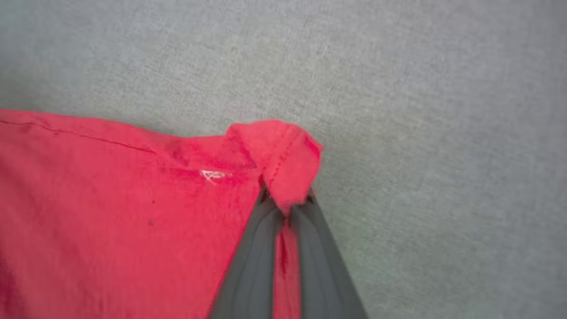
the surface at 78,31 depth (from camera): 180 mm
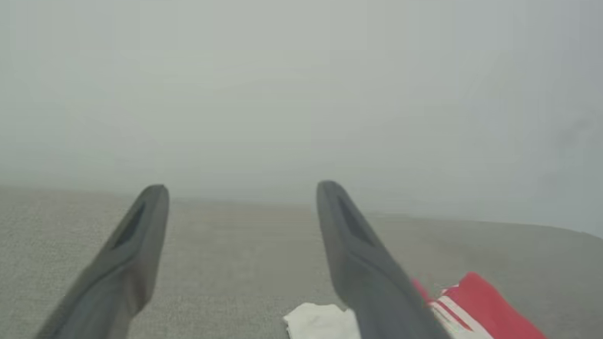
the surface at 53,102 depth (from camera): 517 mm
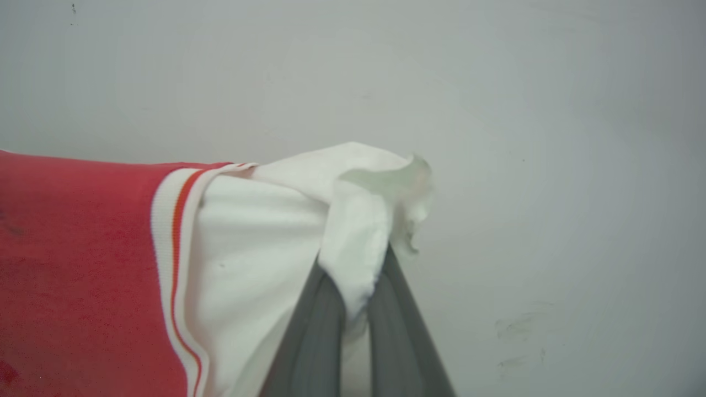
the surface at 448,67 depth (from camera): 295 mm
